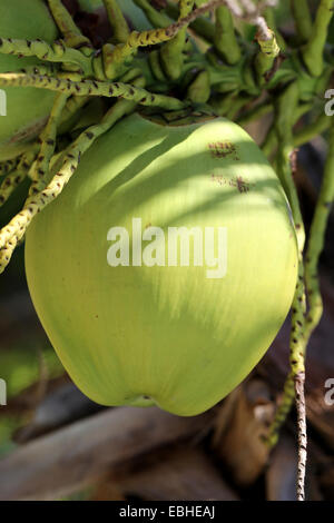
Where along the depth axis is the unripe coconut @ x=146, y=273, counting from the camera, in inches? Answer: Approximately 28.9 in
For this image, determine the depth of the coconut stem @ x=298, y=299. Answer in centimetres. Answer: Approximately 80.1 cm
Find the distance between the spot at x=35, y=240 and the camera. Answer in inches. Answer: Approximately 30.8 in
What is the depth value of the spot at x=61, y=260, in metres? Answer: Approximately 0.755 m
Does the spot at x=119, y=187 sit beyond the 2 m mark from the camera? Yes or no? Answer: No
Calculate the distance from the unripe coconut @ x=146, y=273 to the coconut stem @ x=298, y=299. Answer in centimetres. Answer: Approximately 13.7 cm
